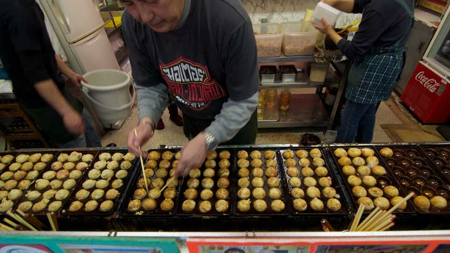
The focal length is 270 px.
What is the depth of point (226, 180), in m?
1.025
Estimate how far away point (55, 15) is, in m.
1.668
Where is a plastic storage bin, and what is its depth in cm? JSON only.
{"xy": [268, 39], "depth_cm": 170.3}
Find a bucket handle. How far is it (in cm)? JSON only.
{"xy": [107, 106], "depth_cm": 198.1}
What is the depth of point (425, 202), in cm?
91.0
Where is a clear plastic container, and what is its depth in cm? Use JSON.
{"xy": [299, 38], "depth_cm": 169.3}
